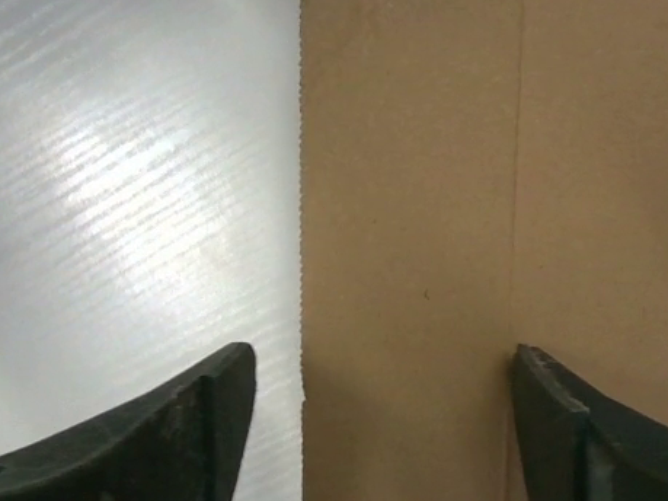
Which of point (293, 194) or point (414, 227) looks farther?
point (293, 194)

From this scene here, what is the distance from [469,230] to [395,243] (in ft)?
0.058

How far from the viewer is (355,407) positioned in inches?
5.95

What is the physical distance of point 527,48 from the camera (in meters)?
0.143

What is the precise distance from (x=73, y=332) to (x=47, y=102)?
2.92 inches

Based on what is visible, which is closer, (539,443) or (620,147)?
(539,443)

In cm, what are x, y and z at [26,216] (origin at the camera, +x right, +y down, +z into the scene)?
(-9.8, -1.1, 21.6)

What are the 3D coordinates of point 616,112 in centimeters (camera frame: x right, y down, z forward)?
(6.6, -3.2, 14.3)

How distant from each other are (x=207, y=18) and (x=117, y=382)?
0.397 feet

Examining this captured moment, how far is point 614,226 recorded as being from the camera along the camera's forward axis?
0.474 ft

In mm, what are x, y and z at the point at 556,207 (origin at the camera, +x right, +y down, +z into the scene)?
(53, -10, 145)

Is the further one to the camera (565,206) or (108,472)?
(565,206)

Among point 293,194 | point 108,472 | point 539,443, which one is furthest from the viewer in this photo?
point 293,194

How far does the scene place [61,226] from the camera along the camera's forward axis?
0.215 m

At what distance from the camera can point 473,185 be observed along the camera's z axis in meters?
0.146

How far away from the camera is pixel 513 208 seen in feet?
0.479

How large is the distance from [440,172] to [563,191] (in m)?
0.030

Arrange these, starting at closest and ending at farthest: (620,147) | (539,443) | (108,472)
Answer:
1. (108,472)
2. (539,443)
3. (620,147)

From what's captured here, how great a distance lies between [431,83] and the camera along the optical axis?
14.5 cm

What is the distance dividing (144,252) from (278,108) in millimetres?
64

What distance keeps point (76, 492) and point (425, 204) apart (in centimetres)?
9.8

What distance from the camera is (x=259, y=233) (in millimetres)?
208

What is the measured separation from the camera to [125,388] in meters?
0.217
